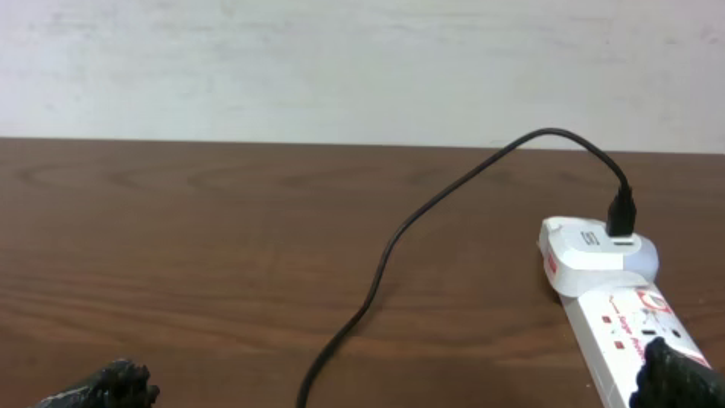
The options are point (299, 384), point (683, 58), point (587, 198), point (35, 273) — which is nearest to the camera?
point (299, 384)

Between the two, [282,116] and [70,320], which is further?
[282,116]

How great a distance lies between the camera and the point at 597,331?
0.302m

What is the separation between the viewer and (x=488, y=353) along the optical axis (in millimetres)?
319

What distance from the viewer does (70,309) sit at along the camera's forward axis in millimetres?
364

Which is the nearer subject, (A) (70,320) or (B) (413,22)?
(A) (70,320)

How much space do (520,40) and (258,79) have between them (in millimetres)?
305

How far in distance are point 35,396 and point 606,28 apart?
1.991 ft

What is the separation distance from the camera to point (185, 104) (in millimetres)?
618

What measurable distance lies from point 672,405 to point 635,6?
0.559 meters

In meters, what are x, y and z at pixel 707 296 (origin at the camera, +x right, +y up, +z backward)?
(0.263, -0.070, -0.364)

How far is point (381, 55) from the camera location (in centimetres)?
56.9

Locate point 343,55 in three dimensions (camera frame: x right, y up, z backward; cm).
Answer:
(-2.1, 17.0, -57.3)

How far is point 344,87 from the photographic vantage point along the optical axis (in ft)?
1.938

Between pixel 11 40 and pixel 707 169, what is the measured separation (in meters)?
0.829

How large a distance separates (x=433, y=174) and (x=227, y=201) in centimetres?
22.2

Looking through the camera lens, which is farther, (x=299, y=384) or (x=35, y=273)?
(x=35, y=273)

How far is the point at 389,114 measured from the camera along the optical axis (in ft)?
1.980

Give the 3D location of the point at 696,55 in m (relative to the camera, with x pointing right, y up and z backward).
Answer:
(0.374, 0.166, -0.542)

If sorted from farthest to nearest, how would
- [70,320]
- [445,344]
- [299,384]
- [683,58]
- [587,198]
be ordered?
[683,58] → [587,198] → [70,320] → [445,344] → [299,384]

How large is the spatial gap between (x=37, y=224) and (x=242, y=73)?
26.8cm

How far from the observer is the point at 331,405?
28.6 centimetres

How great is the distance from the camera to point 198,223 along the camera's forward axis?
46.9cm
